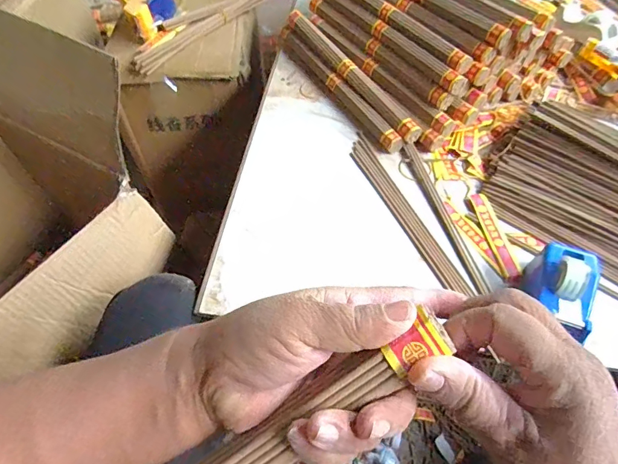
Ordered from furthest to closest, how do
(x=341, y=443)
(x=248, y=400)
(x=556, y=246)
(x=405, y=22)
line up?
(x=405, y=22) > (x=556, y=246) > (x=248, y=400) > (x=341, y=443)

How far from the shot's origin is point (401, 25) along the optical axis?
61.9 centimetres

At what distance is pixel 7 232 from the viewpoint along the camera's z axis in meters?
0.771

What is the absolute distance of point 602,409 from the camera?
162 millimetres

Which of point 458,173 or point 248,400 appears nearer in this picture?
point 248,400

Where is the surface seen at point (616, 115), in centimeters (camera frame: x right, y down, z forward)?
(45.1, -17.0, 62.1)

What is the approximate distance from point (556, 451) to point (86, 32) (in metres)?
1.171

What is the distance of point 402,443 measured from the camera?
2.481ft

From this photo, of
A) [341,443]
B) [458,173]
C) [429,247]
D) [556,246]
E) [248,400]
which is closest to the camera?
[341,443]

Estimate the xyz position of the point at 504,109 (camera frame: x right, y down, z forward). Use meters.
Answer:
(0.289, -0.181, 0.625)

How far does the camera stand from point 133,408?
0.213 metres

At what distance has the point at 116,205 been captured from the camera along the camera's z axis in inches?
21.87

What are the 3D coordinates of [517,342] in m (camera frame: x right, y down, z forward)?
(0.088, 0.046, 0.179)

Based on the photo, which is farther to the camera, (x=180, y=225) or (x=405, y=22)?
(x=180, y=225)

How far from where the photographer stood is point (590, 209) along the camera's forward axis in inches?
20.09

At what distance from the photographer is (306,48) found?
2.249 feet

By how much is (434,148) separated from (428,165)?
28mm

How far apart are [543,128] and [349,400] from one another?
508 mm

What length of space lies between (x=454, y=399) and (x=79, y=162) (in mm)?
842

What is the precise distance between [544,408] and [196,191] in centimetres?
85.5

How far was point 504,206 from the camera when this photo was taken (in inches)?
20.78

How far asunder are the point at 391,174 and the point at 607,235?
10.23 inches

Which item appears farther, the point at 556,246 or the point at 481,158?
the point at 481,158
